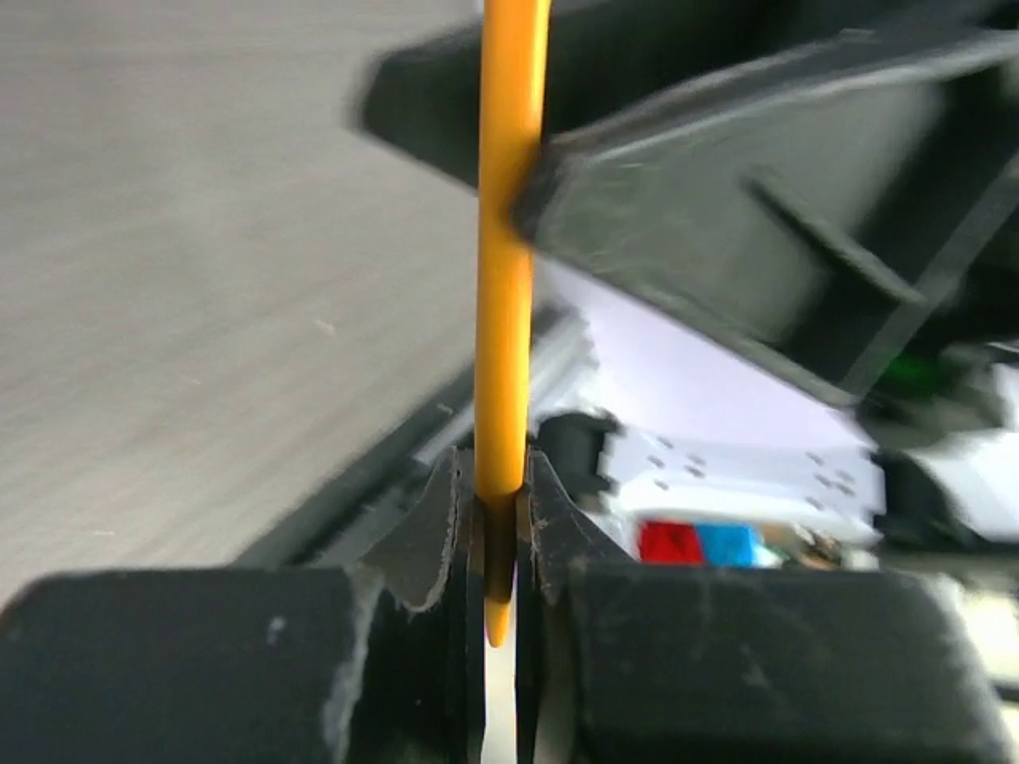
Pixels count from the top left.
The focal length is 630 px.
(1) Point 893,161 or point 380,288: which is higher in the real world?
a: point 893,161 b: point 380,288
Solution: a: point 893,161
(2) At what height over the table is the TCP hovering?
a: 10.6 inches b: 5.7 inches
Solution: a: 10.6 inches
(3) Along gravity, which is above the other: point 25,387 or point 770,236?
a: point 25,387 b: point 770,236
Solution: b: point 770,236
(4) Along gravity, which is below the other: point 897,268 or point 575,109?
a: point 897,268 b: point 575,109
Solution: b: point 575,109
